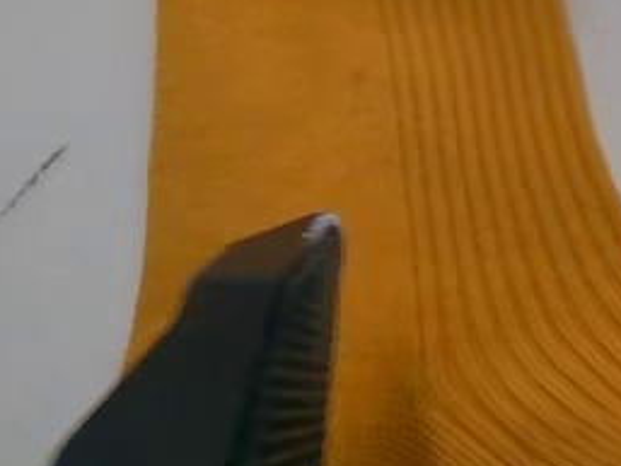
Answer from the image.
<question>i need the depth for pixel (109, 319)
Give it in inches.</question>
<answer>Measured from the camera, pixel (109, 319) is 6 inches away.</answer>
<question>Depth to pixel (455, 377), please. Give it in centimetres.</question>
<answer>From the viewpoint of this photo, pixel (455, 377) is 12 centimetres away.</answer>
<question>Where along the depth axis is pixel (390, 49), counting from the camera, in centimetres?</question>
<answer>Looking through the camera, pixel (390, 49) is about 17 centimetres away.</answer>
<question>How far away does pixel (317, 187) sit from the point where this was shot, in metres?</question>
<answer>The distance between the lens and pixel (317, 187) is 0.15 metres.</answer>
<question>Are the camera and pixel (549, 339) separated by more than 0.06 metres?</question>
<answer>yes</answer>
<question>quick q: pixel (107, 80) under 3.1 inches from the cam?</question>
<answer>no</answer>
